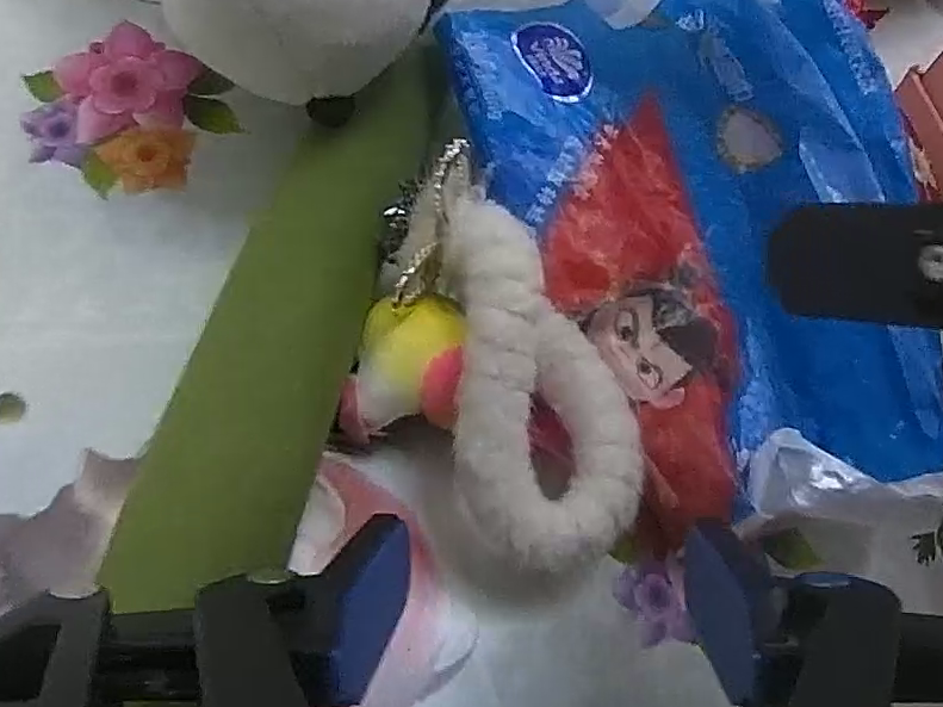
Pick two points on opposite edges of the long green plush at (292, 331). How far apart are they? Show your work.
Actual size ≈ 3.1 cm
Endpoints: (216, 302), (355, 356)
Size in pixels = √((355 - 216)² + (356 - 302)²) = 149 px
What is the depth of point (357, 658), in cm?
10.2
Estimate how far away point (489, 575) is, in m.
0.19
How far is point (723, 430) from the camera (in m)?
0.20
